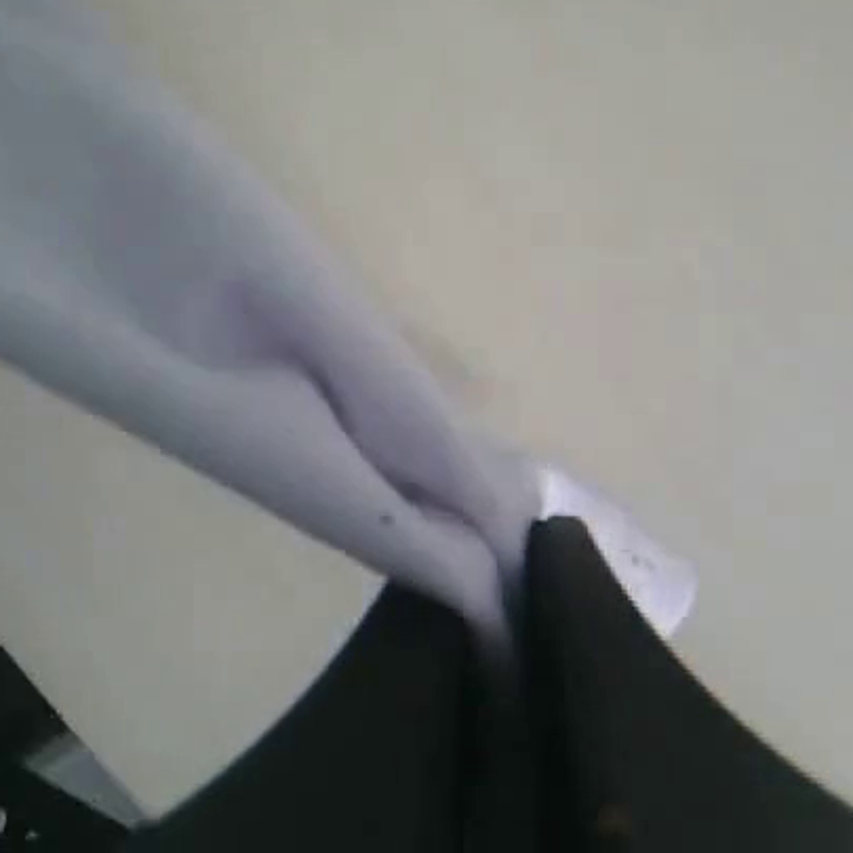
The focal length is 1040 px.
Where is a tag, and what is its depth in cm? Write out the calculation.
Location: (658, 580)
Opposite edges: (541, 465), (687, 611)
Size in the image = sqrt((687 - 541)**2 + (611 - 465)**2) = 206 px
Real size ~ 6.7 cm
Depth = focal length * real size / size in the image = 1040 * 6.7 / 206 = 33.8 cm
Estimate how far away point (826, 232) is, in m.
0.367
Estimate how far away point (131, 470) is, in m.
0.345
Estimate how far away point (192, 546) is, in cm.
34.1
